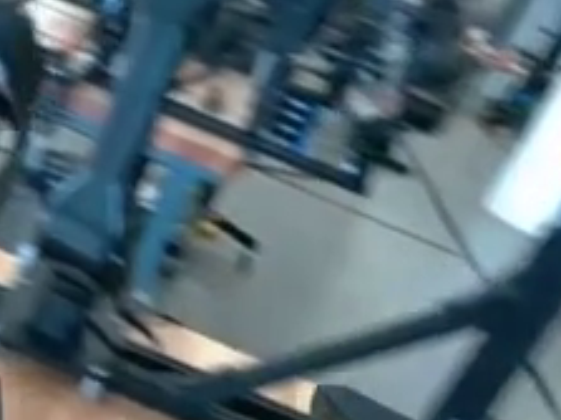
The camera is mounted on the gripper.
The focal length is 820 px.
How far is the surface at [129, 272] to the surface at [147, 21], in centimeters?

22.9cm

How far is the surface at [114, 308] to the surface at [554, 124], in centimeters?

494.6cm

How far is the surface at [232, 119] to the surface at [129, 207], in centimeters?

127.3cm

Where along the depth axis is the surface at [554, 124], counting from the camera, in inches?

211.9in

